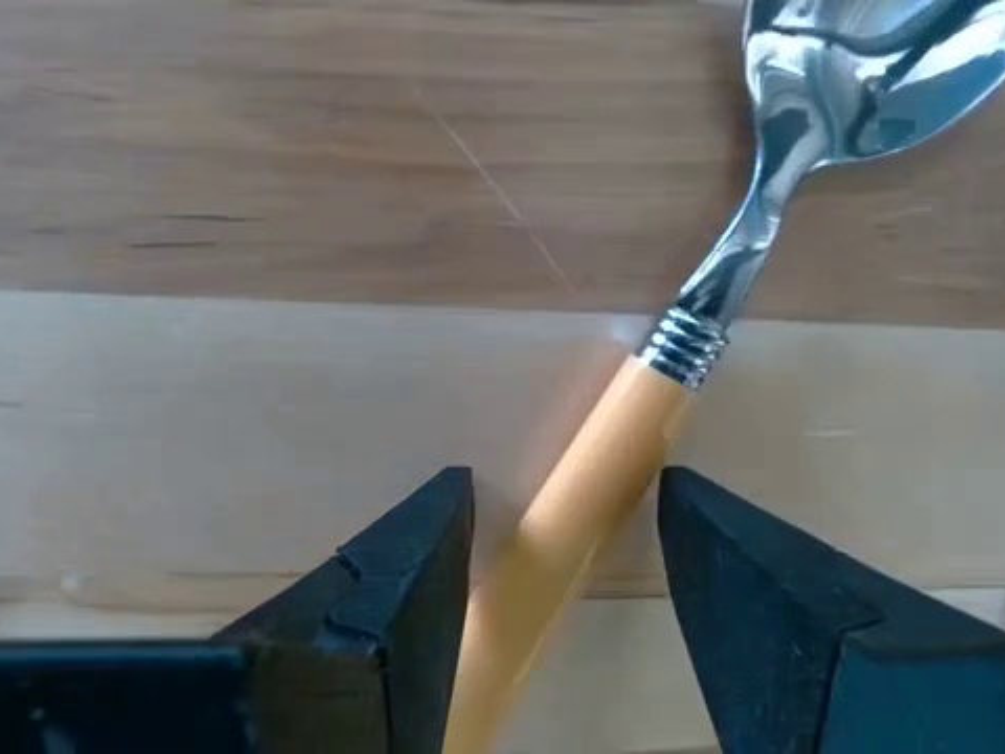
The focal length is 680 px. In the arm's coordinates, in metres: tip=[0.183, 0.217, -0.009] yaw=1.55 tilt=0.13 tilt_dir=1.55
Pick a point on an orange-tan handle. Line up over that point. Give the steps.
Orange-tan handle: at (610, 461)
Where the gripper would land: (576, 494)
Gap right in the image ~ 0.006 m
Gap up in the image ~ 0.006 m
Image right, in the arm's axes = (cos(yaw), sin(yaw)) = (cos(1.55), sin(1.55)) = (0.021, 1.000)
Image up, in the arm's axes = (-sin(yaw), cos(yaw)) = (-1.000, 0.021)
Move = gap right * image right + gap up * image up = 0.006 * (0.021, 1.000) + 0.006 * (-1.000, 0.021) = (-0.006, 0.006) m
Goal = tip + move = (0.183, 0.217) + (-0.006, 0.006) = (0.177, 0.223) m
Distance to move = sqrt((-0.006)**2 + 0.006**2) = 0.008 m
Already lined up (within 0.02 m)? 0.008 < 0.02, so yes
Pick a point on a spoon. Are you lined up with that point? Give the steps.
Spoon: at (869, 72)
Where the gripper would land: (576, 494)
Gap right in the image ~ 0.043 m
Gap up in the image ~ 0.063 m
Image right, in the arm's axes = (cos(yaw), sin(yaw)) = (cos(1.55), sin(1.55)) = (0.021, 1.000)
Image up, in the arm's axes = (-sin(yaw), cos(yaw)) = (-1.000, 0.021)
Move = gap right * image right + gap up * image up = 0.043 * (0.021, 1.000) + 0.063 * (-1.000, 0.021) = (-0.062, 0.044) m
Goal = tip + move = (0.183, 0.217) + (-0.062, 0.044) = (0.121, 0.261) m
Distance to move = sqrt((-0.062)**2 + 0.044**2) = 0.076 m
Lined up (within 0.02 m)? 0.076 >= 0.02, so no
